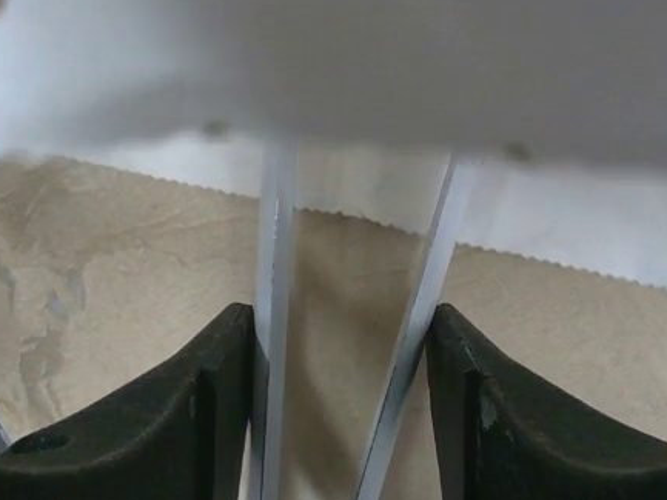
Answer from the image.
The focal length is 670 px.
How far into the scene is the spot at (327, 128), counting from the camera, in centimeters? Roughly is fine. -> approx. 15 cm
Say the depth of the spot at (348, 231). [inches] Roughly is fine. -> approx. 6 in
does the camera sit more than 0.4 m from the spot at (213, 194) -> no
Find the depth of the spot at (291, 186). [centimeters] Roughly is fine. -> approx. 16 cm
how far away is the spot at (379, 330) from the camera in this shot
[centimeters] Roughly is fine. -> approx. 15 cm
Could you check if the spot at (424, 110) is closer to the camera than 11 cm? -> no
